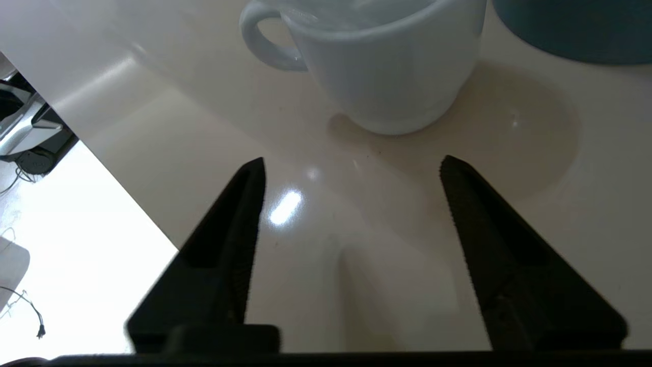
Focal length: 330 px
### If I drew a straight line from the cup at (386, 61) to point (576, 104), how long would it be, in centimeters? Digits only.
10

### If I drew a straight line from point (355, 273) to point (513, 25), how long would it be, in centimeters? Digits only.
15

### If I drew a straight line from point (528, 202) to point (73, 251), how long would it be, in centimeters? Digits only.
164

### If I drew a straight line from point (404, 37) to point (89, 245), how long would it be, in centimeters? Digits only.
156

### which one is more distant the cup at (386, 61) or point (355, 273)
point (355, 273)

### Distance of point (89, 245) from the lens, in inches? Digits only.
51

